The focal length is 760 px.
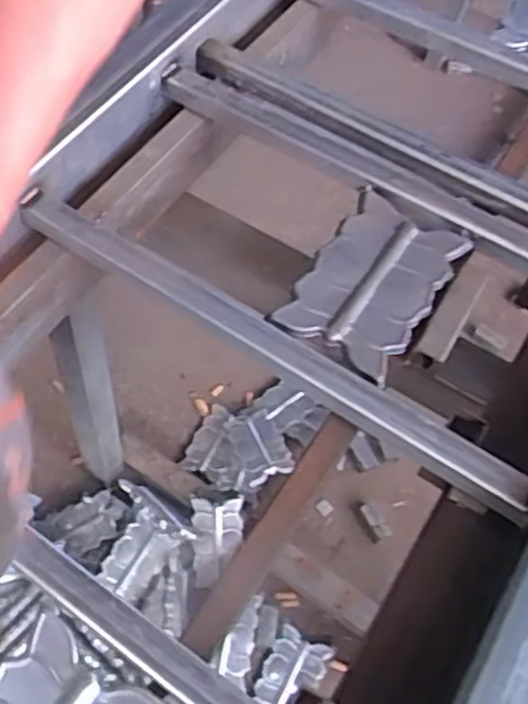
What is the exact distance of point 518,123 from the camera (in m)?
1.887

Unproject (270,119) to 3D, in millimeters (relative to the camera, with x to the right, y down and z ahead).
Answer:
(4, -179, 574)

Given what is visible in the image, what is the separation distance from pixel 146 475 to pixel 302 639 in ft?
1.169

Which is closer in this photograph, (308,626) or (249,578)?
(249,578)

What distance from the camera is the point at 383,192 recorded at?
54.3 centimetres

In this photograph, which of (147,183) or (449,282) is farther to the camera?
(147,183)

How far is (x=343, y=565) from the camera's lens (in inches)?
51.89

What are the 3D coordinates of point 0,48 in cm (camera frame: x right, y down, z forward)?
(-12.6, -14.6, 34.1)

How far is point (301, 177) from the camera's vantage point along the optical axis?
1.595 meters

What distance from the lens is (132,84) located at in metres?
0.564

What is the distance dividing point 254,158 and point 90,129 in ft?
3.951

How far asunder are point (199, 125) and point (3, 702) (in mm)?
428

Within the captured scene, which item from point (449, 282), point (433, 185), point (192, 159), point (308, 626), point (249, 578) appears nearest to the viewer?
point (249, 578)

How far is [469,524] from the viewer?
0.457 metres

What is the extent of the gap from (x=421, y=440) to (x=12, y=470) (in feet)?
0.766

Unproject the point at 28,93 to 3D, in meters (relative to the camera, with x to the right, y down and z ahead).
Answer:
(-0.114, -0.126, 0.349)

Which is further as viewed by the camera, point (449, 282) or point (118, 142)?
point (118, 142)

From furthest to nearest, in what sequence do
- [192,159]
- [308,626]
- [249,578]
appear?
[308,626]
[192,159]
[249,578]

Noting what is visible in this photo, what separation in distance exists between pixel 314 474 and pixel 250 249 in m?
0.238

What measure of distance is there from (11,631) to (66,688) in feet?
2.599

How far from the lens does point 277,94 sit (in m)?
0.604

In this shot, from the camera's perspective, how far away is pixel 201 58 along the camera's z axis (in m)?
0.622

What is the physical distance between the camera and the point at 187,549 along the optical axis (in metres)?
1.245
